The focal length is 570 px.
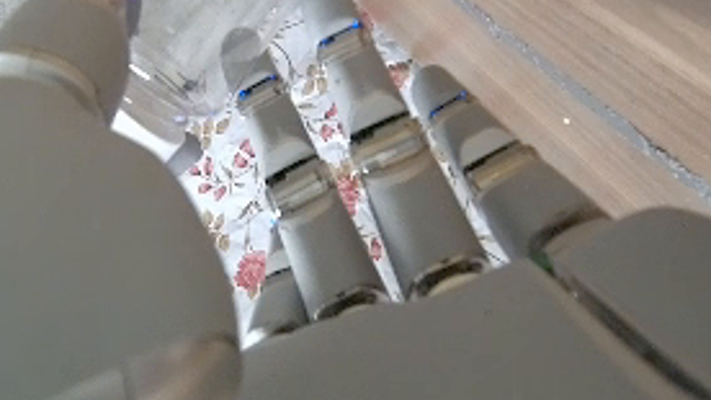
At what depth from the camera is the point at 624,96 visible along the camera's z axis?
247 mm

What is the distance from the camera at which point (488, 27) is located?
1.077 feet

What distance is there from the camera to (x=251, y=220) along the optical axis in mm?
702

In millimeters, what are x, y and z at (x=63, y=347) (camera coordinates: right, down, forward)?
(-26, 12, 48)

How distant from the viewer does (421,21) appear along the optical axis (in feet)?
1.51

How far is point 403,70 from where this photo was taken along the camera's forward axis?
668 mm

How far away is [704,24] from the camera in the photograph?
0.550 ft

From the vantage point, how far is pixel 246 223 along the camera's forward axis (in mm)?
704

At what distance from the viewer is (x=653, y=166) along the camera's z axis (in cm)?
27.8

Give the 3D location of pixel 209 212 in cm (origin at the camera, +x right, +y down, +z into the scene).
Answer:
(-19.5, 1.6, 73.4)

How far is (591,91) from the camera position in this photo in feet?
0.90
